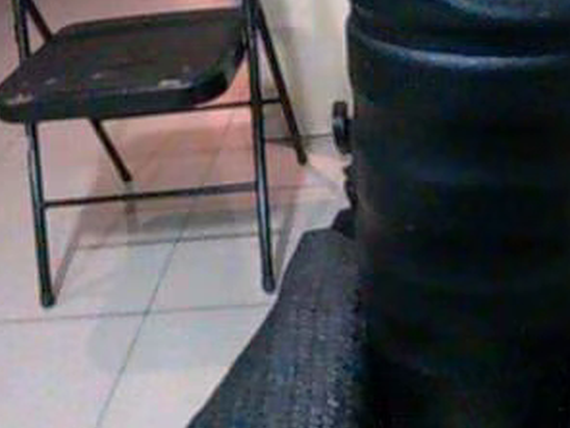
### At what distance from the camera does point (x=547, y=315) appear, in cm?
6.9

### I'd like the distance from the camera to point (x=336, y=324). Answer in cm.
7.5

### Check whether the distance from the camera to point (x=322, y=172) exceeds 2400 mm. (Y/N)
N

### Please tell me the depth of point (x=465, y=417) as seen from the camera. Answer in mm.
77

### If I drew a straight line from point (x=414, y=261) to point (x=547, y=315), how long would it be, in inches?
0.5

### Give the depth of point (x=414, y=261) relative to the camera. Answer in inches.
2.7

